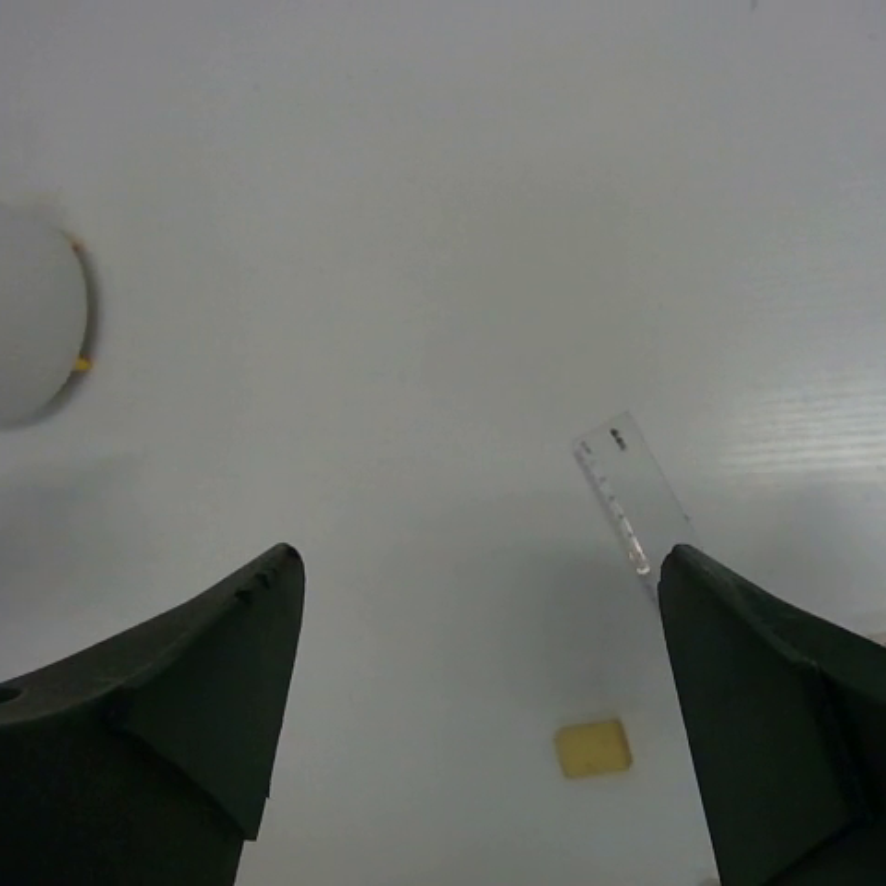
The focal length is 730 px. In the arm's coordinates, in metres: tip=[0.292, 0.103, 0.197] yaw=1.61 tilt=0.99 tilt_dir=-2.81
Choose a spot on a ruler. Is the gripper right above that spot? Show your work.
Ruler: at (635, 497)
Going straight down, the gripper lands at: (669, 530)
Error right in the image ≈ -0.015 m
Error up in the image ≈ 0.016 m
Image right, in the arm's axes = (cos(yaw), sin(yaw)) = (cos(1.61), sin(1.61)) = (-0.039, 0.999)
Image up, in the arm's axes = (-sin(yaw), cos(yaw)) = (-0.999, -0.039)
Move = error right × image right + error up × image up = -0.015 × (-0.039, 0.999) + 0.016 × (-0.999, -0.039) = (-0.015, -0.016) m
New position = tip + move = (0.292, 0.103) + (-0.015, -0.016) = (0.277, 0.087) m
Distance to move = √((-0.015)² + (-0.016)²) = 0.022 m
Lined up (within 0.02 m)? 0.022 ≥ 0.02, so no
